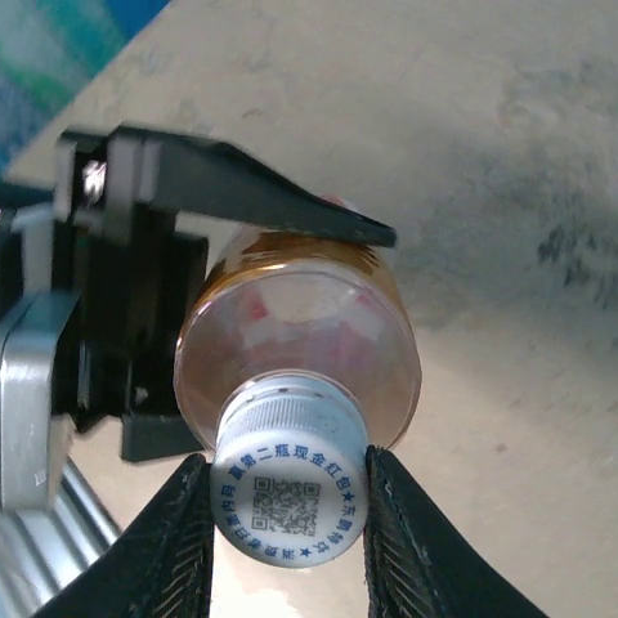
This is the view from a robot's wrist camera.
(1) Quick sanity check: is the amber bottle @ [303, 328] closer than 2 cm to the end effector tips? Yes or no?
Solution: no
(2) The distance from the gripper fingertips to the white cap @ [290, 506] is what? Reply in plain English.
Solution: The gap from the gripper tips to the white cap @ [290, 506] is around 0.008 m.
